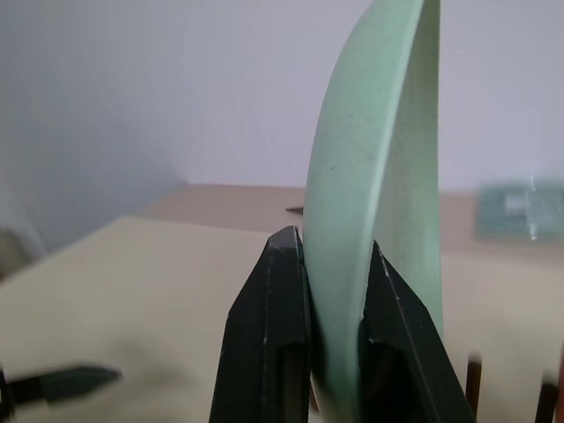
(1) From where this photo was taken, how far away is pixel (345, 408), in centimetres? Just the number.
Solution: 6.2
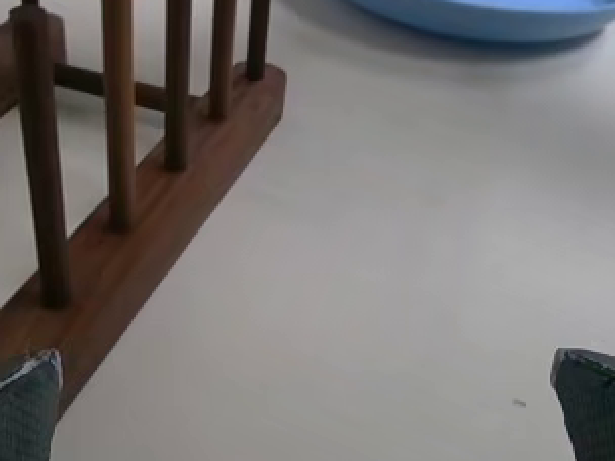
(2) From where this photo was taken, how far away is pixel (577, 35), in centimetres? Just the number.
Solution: 42.9
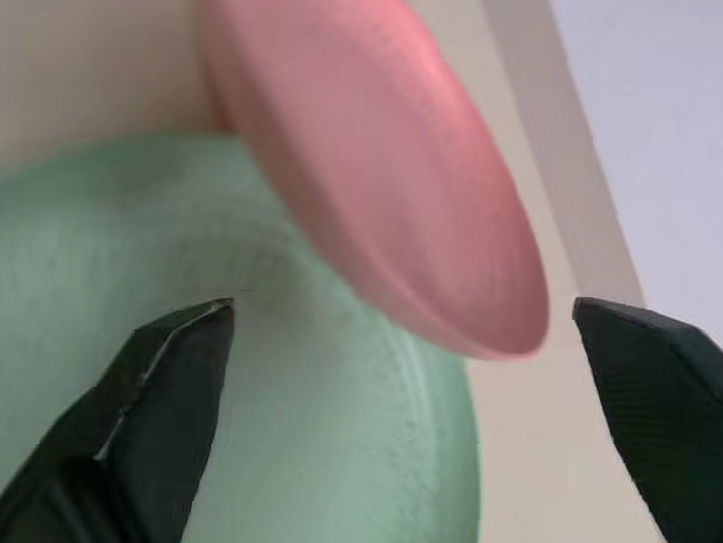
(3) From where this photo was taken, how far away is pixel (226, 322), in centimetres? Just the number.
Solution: 9.3
